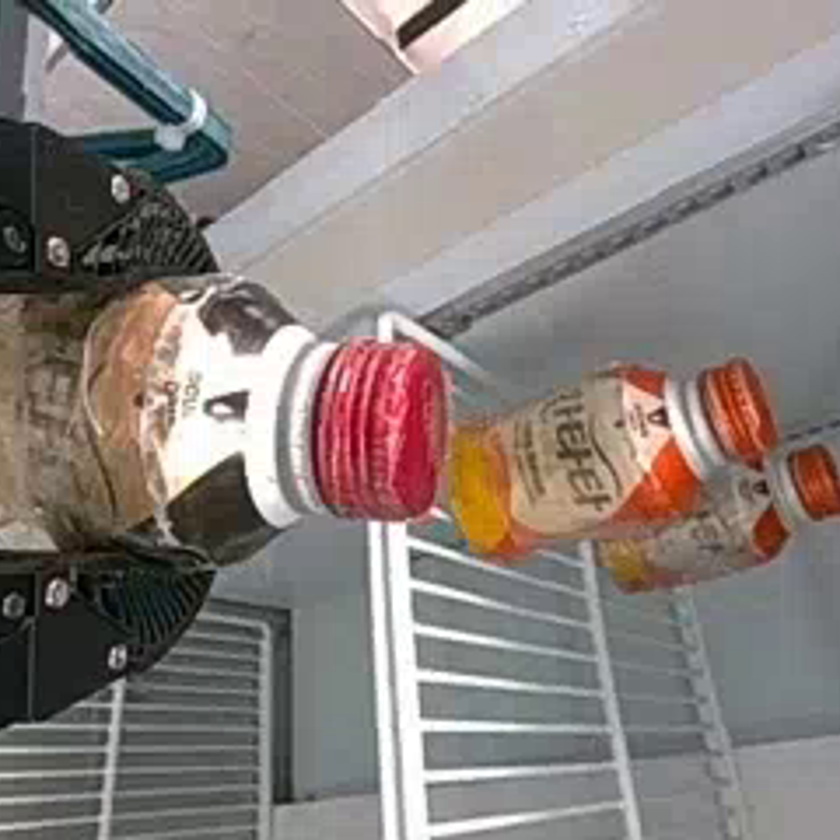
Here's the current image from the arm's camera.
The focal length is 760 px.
**What gripper opening do I need for the bottle seen at (589, 463)?**
approx. 63 millimeters

